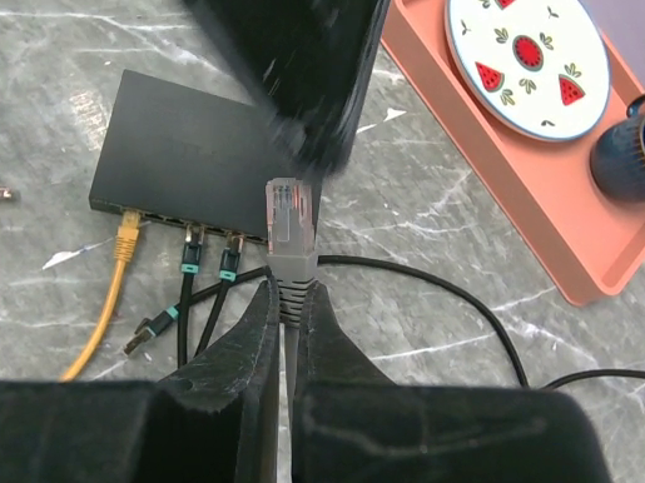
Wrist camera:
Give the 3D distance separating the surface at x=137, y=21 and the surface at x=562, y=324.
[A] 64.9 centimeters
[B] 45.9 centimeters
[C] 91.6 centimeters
B
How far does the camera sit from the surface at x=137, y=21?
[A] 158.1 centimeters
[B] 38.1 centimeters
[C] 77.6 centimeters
B
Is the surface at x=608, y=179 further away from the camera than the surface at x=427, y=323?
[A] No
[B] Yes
B
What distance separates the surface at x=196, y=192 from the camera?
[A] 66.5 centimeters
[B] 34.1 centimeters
B
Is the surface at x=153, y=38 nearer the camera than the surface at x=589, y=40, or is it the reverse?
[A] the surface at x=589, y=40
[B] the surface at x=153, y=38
B
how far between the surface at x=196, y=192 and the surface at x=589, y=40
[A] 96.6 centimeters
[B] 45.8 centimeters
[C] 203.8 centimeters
B
